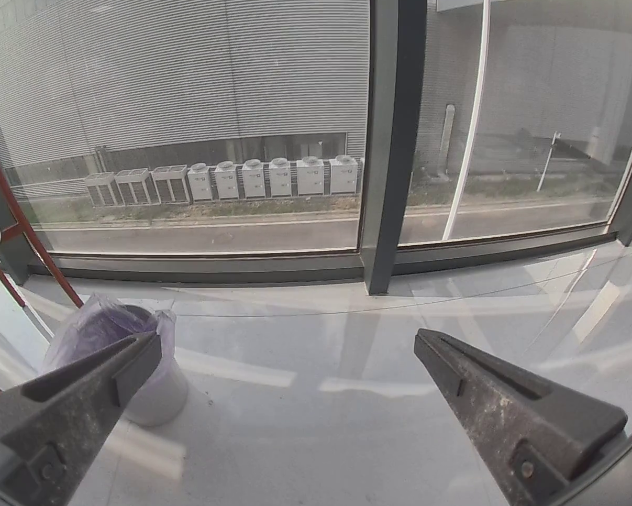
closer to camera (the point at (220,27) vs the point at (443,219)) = the point at (220,27)
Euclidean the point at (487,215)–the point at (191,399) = 113.8 centimeters
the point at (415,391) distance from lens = 64.0 centimeters
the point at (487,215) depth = 95.6 centimeters
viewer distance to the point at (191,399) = 60.8 centimeters
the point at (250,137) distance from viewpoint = 69.6 centimeters
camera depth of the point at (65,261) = 84.6 centimeters
